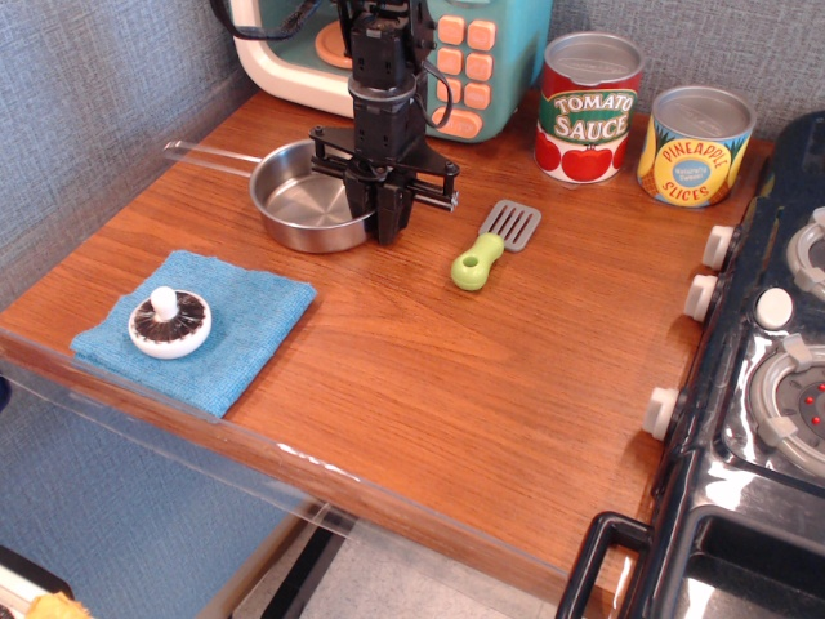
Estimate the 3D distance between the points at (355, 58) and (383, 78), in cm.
1.9
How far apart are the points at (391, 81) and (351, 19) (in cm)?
4.1
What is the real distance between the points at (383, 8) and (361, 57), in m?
0.037
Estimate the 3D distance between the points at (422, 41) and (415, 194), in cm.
9.4
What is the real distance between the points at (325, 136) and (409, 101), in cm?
6.4
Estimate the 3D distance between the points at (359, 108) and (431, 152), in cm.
5.4
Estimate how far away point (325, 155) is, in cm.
51.4
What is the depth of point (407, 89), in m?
0.451
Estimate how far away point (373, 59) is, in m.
0.437
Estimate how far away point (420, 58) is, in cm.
44.4
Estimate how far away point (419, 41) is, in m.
0.434
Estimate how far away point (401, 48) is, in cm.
43.1
